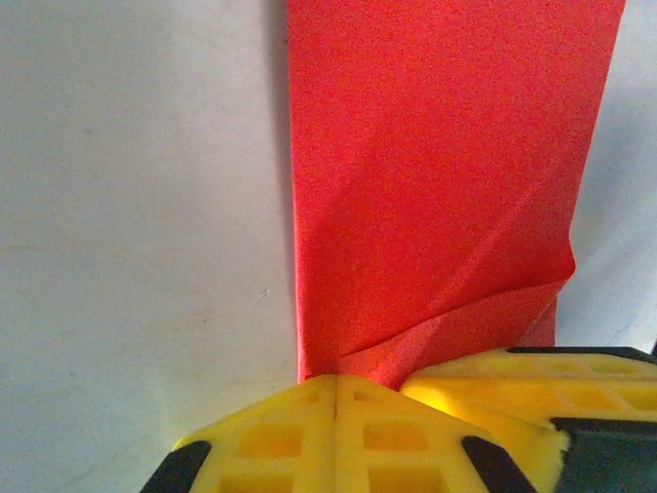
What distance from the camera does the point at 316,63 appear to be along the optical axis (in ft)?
0.211

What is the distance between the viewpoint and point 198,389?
0.075m

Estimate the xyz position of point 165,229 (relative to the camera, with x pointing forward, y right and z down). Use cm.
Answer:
(6.1, -2.5, -0.2)

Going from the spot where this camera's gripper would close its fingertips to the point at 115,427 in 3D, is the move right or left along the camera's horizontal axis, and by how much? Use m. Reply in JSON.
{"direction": "left", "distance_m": 0.038}

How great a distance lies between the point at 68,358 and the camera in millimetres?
60

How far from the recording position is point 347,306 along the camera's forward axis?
8.6 cm

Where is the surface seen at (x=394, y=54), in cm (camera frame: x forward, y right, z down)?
(7.1, 1.2, -3.4)

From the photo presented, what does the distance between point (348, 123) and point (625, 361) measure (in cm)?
9.8

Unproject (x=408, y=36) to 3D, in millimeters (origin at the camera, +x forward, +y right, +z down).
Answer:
(71, 14, -37)

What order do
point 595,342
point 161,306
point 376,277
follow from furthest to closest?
point 595,342
point 376,277
point 161,306

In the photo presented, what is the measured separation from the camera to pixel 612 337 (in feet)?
0.625

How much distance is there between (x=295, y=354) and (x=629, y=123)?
0.124 metres

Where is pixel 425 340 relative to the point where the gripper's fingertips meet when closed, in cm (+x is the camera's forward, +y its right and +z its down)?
(1.1, 2.3, -1.0)

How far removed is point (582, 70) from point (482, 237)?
48 mm

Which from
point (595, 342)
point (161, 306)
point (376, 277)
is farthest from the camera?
point (595, 342)

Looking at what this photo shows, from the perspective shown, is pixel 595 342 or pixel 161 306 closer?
pixel 161 306

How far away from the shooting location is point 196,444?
0.205ft

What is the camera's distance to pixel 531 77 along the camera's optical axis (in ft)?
0.301

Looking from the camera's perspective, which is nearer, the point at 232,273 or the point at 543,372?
the point at 232,273

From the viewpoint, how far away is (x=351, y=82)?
0.069 meters

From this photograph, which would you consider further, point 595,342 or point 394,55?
point 595,342

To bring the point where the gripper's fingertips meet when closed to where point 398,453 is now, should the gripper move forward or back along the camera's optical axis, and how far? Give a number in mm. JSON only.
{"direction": "back", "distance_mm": 34}

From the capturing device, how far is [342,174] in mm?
74

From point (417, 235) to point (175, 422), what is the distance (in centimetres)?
6.2

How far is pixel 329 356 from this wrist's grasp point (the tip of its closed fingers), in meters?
0.012

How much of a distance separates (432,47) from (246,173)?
0.042m

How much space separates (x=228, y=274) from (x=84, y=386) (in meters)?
0.028
